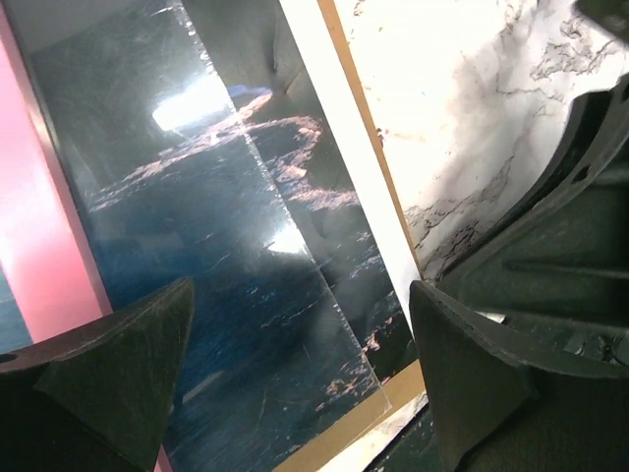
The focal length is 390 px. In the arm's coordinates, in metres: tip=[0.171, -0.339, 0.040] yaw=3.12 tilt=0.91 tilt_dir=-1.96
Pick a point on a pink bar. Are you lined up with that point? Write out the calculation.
Pink bar: at (46, 260)
Spot straight below the gripper: (279, 281)
Error right in the image ≈ -0.085 m
Error up in the image ≈ 0.013 m
Image right, in the arm's axes = (cos(yaw), sin(yaw)) = (cos(3.12), sin(3.12)) = (-1.000, 0.022)
Image up, in the arm's axes = (-sin(yaw), cos(yaw)) = (-0.022, -1.000)
Move = error right × image right + error up × image up = -0.085 × (-1.000, 0.022) + 0.013 × (-0.022, -1.000) = (0.085, -0.015) m
Target = tip + move = (0.171, -0.339) + (0.085, -0.015) = (0.256, -0.354) m
Length of the move = √(0.085² + (-0.015)²) = 0.086 m
Lined up (within 0.02 m)? 0.086 ≥ 0.02, so no
